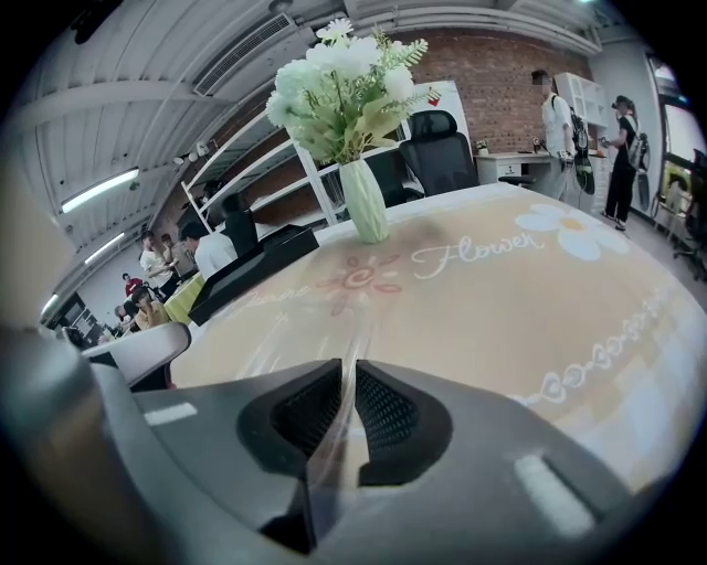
The distance of the point at <401, 249> from the pale green vase at pixel <363, 201> is about 8.6 cm.
The straight-line distance between the point at <483, 145> and the point at <436, 360> is 262.4 cm.
Seen from the camera, the point at <262, 210> lies at a depth of 244.9 cm.
The z-distance from the camera to the pale green vase at pixel <363, 201> is 22.1 cm.
Between the point at <483, 145> and the point at <487, 330>, the one closer to the camera is the point at <487, 330>.
